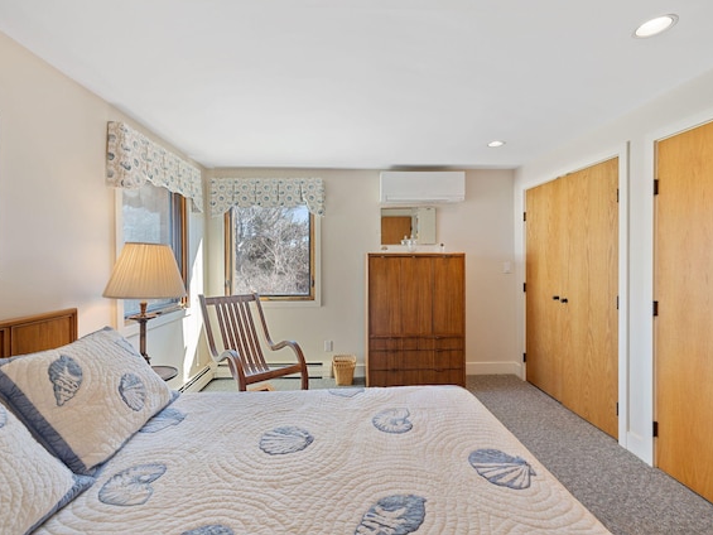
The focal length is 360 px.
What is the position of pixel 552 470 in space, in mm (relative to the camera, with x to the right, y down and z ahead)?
(1234, 1277, 2290)

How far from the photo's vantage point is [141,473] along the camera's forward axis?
1097 mm

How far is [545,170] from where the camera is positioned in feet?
11.4

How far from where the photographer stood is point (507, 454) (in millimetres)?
1198

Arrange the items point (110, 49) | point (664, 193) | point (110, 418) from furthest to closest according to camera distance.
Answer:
point (664, 193), point (110, 49), point (110, 418)

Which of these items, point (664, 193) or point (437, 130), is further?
point (437, 130)

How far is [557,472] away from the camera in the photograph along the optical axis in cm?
226

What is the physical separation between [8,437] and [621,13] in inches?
100

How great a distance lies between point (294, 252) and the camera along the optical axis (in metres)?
4.06

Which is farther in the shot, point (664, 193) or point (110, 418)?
point (664, 193)

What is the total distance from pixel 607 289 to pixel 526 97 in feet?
5.09

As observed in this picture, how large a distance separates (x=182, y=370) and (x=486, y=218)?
3.51 m

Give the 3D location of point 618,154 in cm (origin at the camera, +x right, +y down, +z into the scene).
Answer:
(186, -80, 257)

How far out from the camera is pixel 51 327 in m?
1.79

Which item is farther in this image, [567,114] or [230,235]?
[230,235]

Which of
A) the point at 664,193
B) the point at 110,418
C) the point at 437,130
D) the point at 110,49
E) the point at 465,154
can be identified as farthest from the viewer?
the point at 465,154

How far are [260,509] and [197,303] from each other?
312 centimetres

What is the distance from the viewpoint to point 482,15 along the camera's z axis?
4.96 feet

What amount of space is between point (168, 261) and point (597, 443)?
3.16 meters

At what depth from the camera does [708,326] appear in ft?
6.48

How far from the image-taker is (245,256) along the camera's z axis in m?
4.05

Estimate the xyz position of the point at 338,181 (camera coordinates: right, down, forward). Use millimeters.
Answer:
(-196, -959, 4013)

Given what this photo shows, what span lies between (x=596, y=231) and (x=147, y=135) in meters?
3.56
